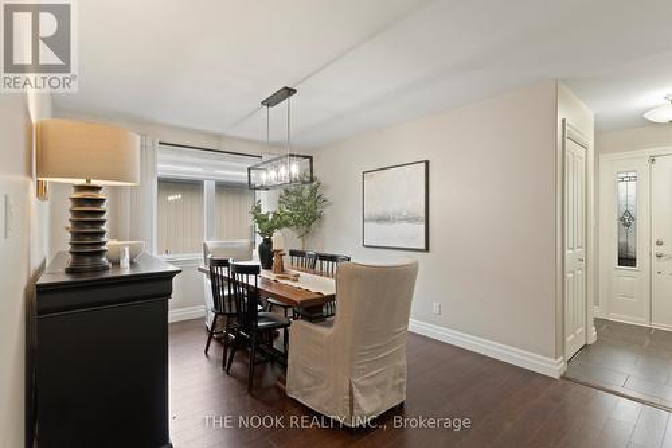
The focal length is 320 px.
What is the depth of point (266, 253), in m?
3.586
